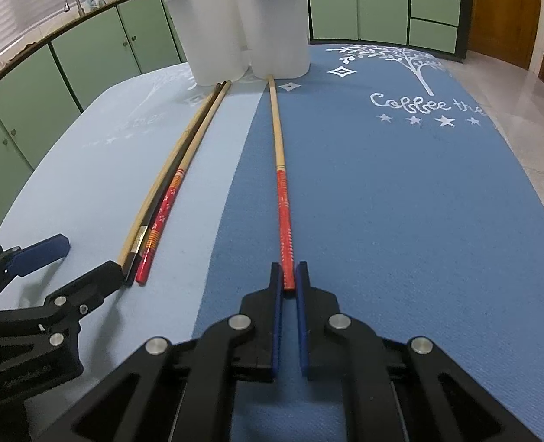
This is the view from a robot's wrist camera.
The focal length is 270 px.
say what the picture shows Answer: it shows a black gripper over a blue tabletop with some slim painted sticks and a pair of white containers.
What distance separates the white holder at (244, 31) from the camera, in m? Just the number. Answer: 0.228
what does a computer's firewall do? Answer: blocks unwanted network traffic
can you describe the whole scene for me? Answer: a black gripper reaches over a two-tone blue surface where a few thin sticks with red and black ends are lying. two white containers stand at the far end, and the darker side has white writing and star shapes on it. there are green cabinet-like panels in the background.
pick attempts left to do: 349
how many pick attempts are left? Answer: there are 349 pick attempts left.
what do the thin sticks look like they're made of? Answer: they look like they're made of wood, with some painted parts.
